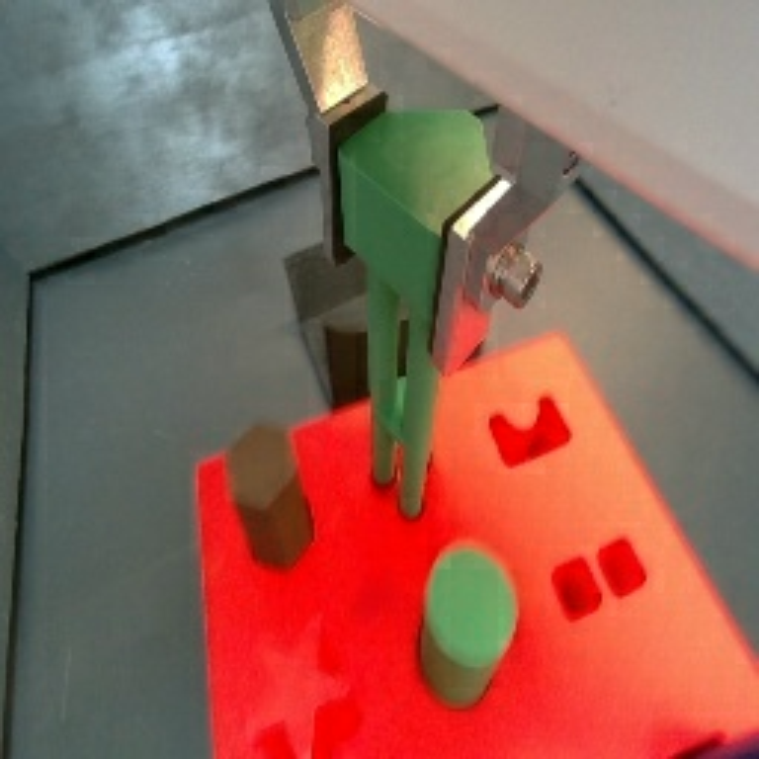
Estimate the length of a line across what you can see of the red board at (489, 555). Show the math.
Physical size ~ 23.7 cm
Edge pixels: (203, 573), (685, 543)
Size in pixels = sqrt((685 - 203)**2 + (573 - 543)**2) = 483 px
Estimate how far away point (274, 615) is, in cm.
21.7
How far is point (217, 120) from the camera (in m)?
0.438
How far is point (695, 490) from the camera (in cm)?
29.2
